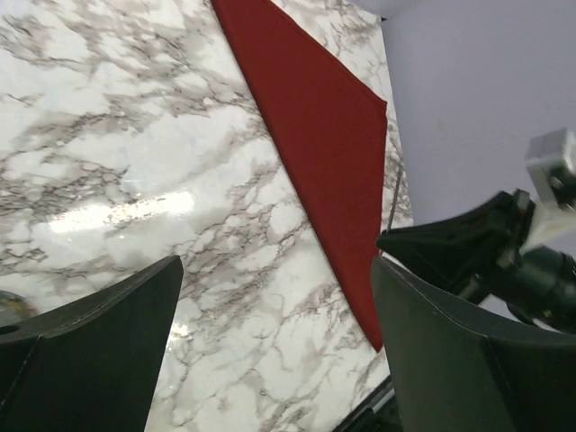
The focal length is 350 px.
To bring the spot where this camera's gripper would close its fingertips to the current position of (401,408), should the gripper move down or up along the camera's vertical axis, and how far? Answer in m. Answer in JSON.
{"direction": "down", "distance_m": 0.042}

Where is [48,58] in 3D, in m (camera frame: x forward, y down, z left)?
(0.307, -0.142, 0.214)

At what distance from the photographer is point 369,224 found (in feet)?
2.121

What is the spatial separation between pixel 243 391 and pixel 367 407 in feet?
0.903

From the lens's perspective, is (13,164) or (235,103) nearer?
(13,164)

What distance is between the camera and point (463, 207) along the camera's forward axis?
73.0 cm

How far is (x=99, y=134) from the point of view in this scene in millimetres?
333

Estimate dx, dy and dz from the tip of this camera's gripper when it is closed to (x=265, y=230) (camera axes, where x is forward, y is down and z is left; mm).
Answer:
(321, -5, 27)

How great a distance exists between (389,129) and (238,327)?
519mm

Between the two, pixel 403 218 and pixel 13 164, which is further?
pixel 403 218

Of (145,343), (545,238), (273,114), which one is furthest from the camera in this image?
(273,114)

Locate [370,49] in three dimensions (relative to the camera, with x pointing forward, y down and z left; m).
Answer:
(0.707, -0.346, -0.161)

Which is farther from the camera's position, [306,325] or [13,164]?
[306,325]

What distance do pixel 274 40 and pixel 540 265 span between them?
439mm

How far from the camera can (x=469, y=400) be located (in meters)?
0.070

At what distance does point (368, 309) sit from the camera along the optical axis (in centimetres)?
60.9

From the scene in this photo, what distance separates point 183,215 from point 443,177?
58.0 centimetres

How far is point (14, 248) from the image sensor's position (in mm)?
281

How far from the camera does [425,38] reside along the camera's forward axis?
73.9cm

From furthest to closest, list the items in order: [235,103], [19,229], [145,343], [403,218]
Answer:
[403,218] > [235,103] > [19,229] > [145,343]

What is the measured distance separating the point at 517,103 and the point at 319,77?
37.6 cm

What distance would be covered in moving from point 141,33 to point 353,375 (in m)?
0.567

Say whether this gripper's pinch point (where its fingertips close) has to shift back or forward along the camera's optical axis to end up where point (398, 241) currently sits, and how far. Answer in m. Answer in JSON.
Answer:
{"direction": "forward", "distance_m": 0.186}

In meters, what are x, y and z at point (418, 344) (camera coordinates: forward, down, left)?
(0.096, 0.034, -0.035)

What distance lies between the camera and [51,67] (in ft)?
1.014

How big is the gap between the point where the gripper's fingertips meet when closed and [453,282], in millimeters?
219

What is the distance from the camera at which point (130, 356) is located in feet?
0.338
